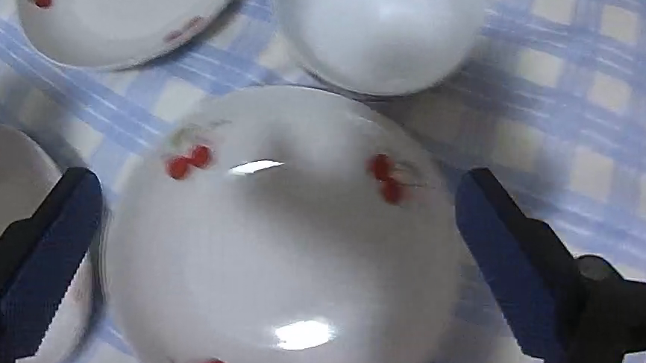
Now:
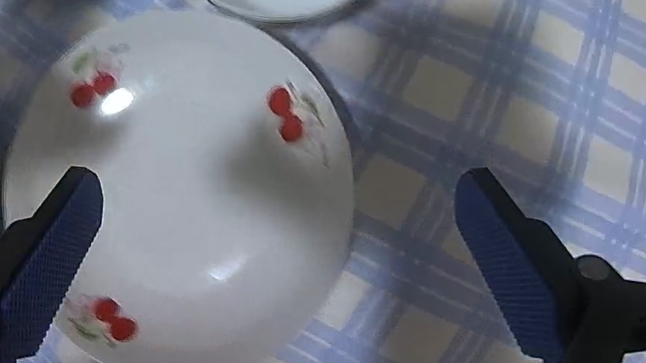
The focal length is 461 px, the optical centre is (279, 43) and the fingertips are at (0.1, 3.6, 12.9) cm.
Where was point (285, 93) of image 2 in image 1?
[385, 159]
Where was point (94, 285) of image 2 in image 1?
[200, 348]
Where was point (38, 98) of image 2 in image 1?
[130, 172]
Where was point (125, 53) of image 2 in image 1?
[227, 128]
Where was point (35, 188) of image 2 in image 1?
[134, 261]
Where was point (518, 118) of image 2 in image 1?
[582, 166]
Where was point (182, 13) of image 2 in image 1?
[284, 89]
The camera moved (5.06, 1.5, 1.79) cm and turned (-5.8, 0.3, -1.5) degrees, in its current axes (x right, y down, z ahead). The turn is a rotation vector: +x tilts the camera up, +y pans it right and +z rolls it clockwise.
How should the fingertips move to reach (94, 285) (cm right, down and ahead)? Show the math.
Match in image 1: (200, 348)
Lens distortion: too large to triangulate
Estimated depth ≈ 20.8 cm
Right of the camera ≈ -9.9 cm
Down from the camera ≈ 13.0 cm
From the fingertips = (right, down, depth) − fingertips = (-9.9, 13.0, 20.8) − (0.1, 3.6, 12.9) = (-10.0, 9.4, 7.9) cm
Would the fingertips close on that exact spot? no
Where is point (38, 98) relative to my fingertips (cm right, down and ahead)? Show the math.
Match in image 1: (130, 172)
Lens distortion: too large to triangulate
Estimated depth ≈ 23.2 cm
Right of the camera ≈ -13.5 cm
Down from the camera ≈ 3.1 cm
From the fingertips = (right, down, depth) − fingertips = (-13.5, 3.1, 23.2) − (0.1, 3.6, 12.9) = (-13.6, -0.5, 10.3) cm
Would the fingertips close on that exact spot? no
